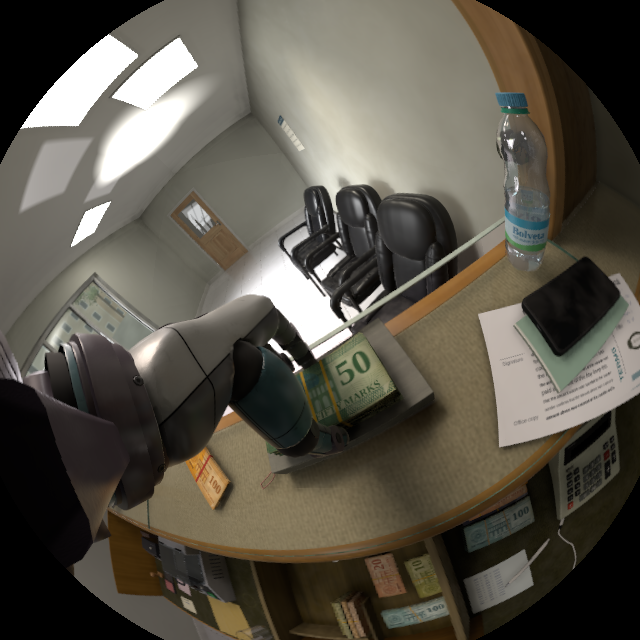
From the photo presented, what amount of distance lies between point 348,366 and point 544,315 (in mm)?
224

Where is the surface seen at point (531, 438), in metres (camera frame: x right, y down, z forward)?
(0.188, 0.105, 0.102)

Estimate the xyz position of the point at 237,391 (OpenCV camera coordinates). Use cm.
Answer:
(-3.7, 3.2, 8.7)

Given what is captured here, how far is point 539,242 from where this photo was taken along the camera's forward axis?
140 millimetres

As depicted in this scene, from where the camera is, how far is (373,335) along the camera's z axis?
23.9 centimetres

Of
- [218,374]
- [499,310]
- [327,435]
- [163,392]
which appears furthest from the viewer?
[499,310]

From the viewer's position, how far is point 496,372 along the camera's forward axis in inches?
6.20

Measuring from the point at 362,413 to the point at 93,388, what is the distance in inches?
7.30

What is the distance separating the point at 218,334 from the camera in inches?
3.40

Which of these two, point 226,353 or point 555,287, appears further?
point 555,287

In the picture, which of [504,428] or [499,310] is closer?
[504,428]

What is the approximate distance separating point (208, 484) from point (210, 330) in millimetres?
331

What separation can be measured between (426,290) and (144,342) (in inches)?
41.45

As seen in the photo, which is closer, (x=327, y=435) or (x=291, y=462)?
(x=327, y=435)

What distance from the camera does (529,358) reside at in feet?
0.461

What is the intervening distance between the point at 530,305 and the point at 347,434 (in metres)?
0.236

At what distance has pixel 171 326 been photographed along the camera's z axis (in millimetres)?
72

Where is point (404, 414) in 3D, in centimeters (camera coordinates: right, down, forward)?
(7.9, 8.8, 17.7)

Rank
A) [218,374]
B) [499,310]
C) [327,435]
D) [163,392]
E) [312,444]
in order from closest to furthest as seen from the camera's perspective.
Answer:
[163,392]
[218,374]
[312,444]
[327,435]
[499,310]

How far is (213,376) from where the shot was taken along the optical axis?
2.85 inches

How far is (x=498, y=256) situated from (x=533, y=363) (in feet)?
0.561

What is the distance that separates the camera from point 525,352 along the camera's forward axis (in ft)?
0.480

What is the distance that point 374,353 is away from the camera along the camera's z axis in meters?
0.193
